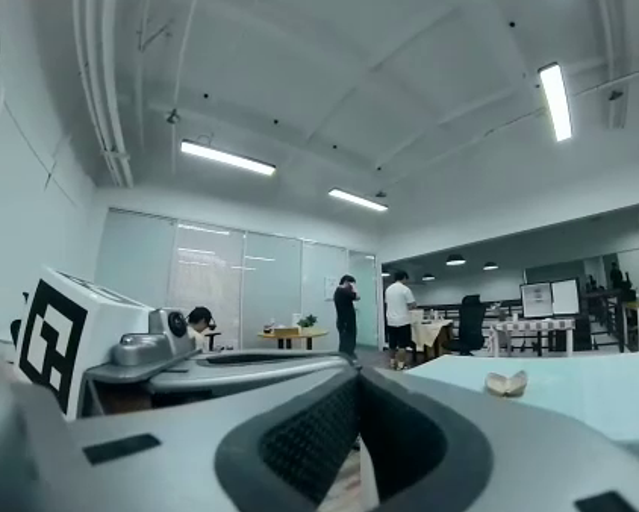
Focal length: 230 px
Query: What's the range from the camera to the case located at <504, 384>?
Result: 570 millimeters
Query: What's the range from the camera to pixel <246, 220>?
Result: 3909 millimeters
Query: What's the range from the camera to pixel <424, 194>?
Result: 4503 millimeters
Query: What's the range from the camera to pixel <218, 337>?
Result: 3302 millimeters
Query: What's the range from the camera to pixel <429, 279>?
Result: 6199 millimeters
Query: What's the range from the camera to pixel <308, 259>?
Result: 4378 millimeters
